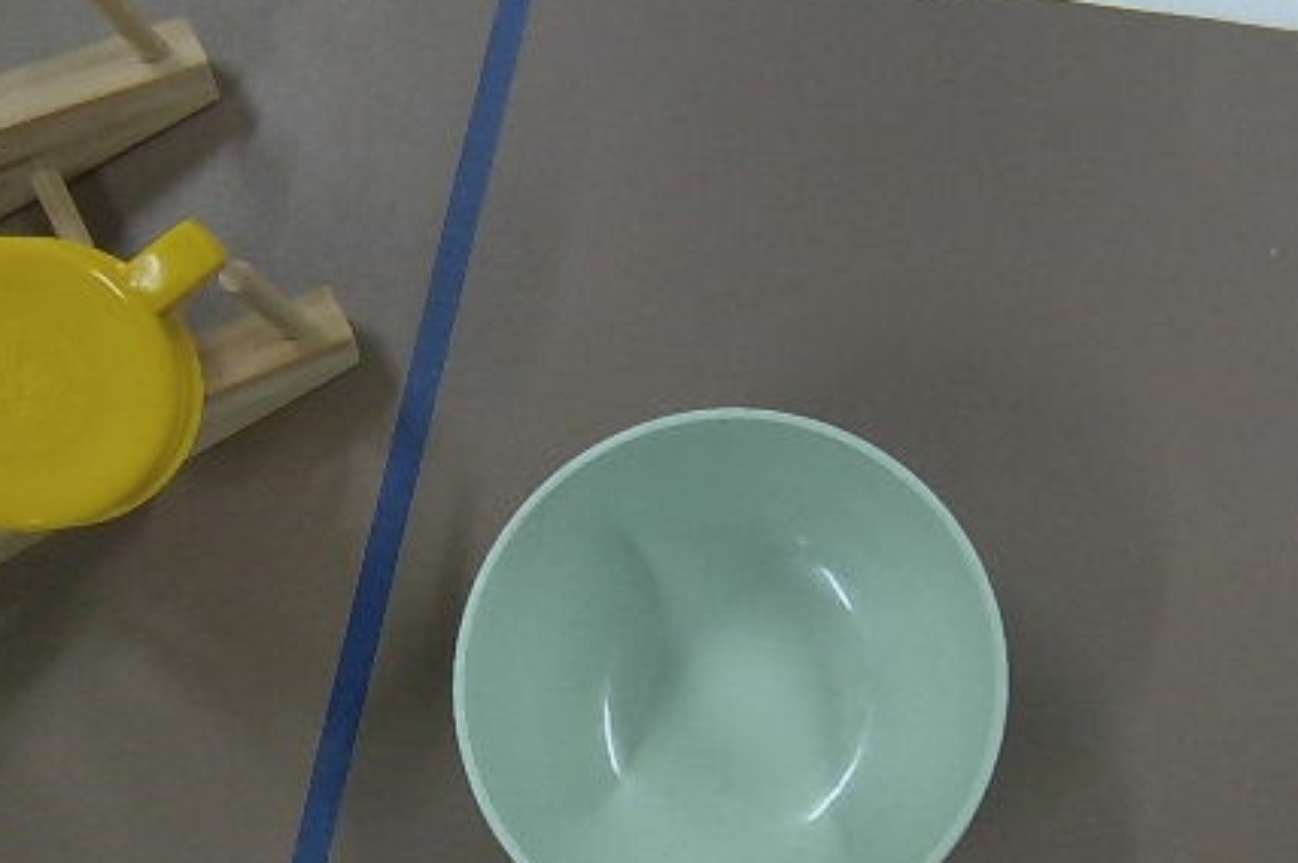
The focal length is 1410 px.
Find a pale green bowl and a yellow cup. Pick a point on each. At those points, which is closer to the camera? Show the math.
Pale green bowl: at (737, 676), depth: about 38.8 cm
Yellow cup: at (25, 369), depth: about 31.9 cm
Depths: 31.9 < 38.8
Answer: yellow cup
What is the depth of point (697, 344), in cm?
41.3
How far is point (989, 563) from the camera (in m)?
0.40
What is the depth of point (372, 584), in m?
0.41
